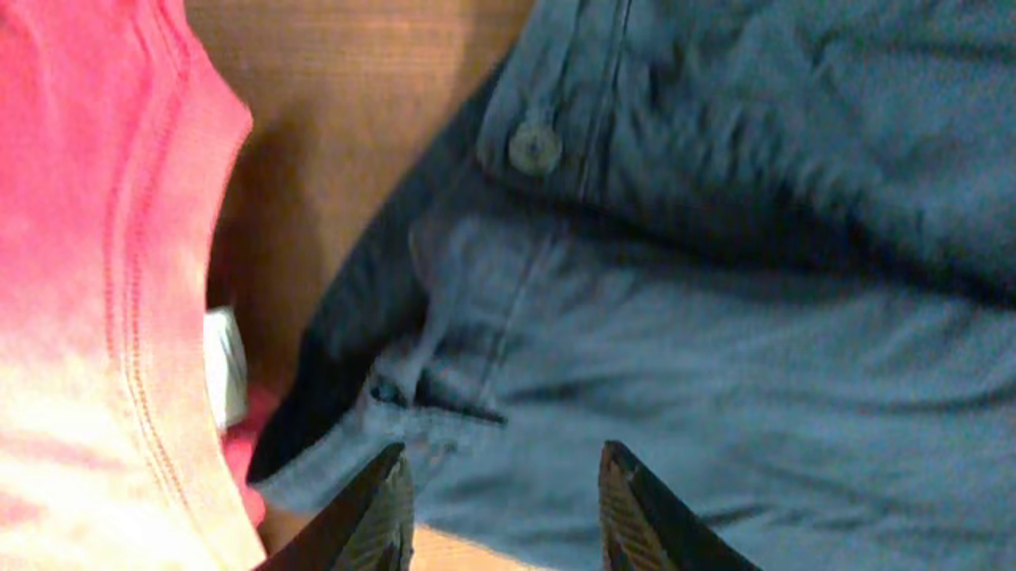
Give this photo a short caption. Folded garments on wood
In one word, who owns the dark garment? Unknown
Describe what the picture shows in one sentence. A dark bluish garment with a button lies folded on a brown wooden surface next to a pinkish-red cloth, with two dark gripper fingers at the bottom edge.
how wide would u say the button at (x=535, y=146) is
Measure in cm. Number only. 1.9
